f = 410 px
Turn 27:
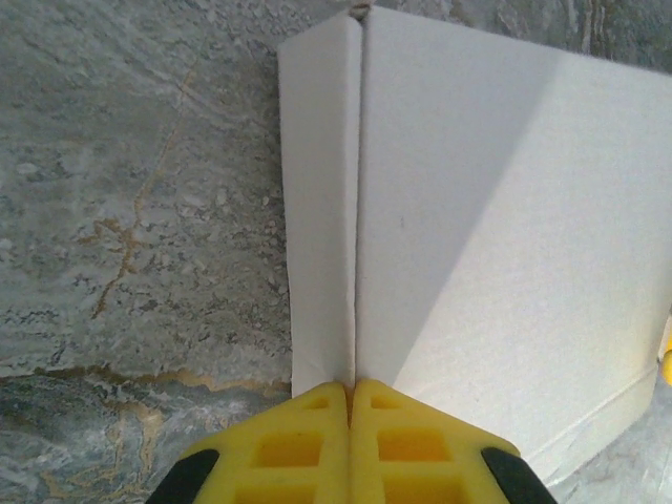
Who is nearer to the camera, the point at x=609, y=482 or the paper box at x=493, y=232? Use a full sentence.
In the depth comparison of the point at x=609, y=482 and the paper box at x=493, y=232, the closer one is the paper box at x=493, y=232.
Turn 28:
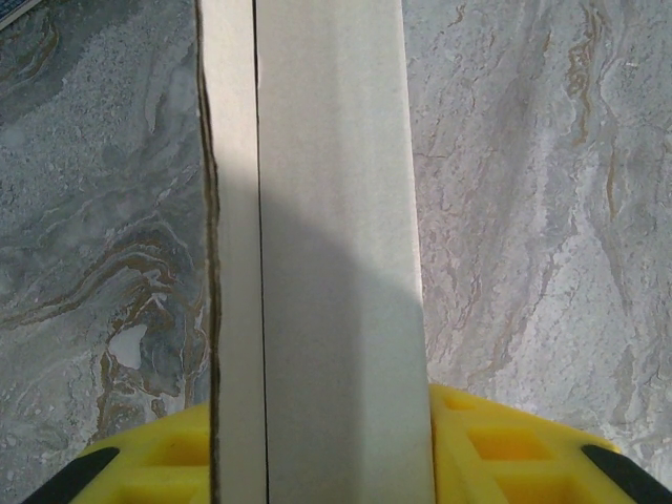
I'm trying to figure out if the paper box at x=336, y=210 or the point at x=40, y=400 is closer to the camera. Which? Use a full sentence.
Out of the paper box at x=336, y=210 and the point at x=40, y=400, closest to the camera is the paper box at x=336, y=210.
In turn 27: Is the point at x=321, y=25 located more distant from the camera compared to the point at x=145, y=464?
No.
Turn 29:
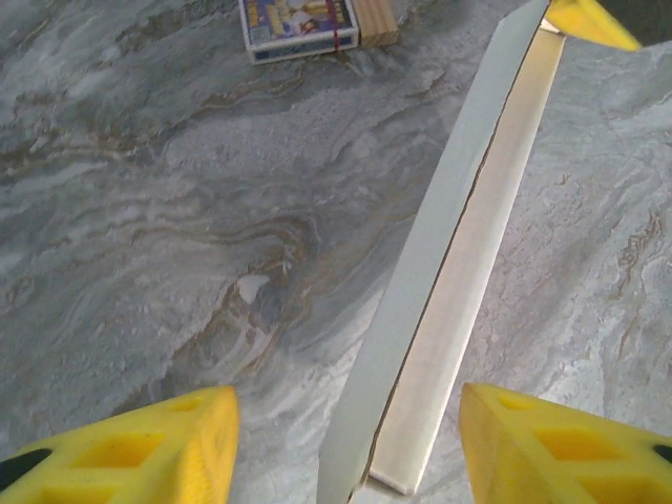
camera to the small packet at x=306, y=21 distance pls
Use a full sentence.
The small packet at x=306, y=21 is at a depth of 32.2 cm.
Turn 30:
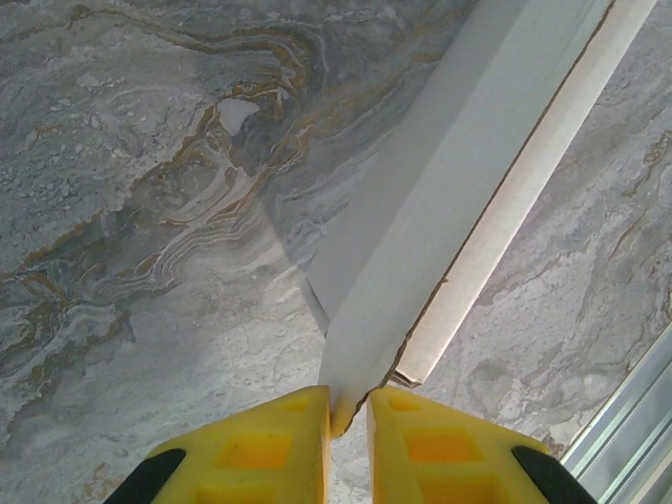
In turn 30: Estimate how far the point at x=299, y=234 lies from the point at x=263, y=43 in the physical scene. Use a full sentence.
Measured in 3D, the distance from the point at x=263, y=43 to the point at x=299, y=234 is 10.6 cm.
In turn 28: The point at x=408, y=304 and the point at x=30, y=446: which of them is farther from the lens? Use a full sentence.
Out of the point at x=408, y=304 and the point at x=30, y=446, the one further from the camera is the point at x=30, y=446.
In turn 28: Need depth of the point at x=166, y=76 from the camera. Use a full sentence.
Looking through the camera, the point at x=166, y=76 is about 21.5 cm away.
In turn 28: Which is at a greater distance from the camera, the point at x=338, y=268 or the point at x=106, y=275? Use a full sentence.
Measured from the camera, the farther of the point at x=338, y=268 and the point at x=106, y=275 is the point at x=106, y=275.
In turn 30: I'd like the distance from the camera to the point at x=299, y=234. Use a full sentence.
In camera coordinates, the point at x=299, y=234 has a depth of 23.2 cm.
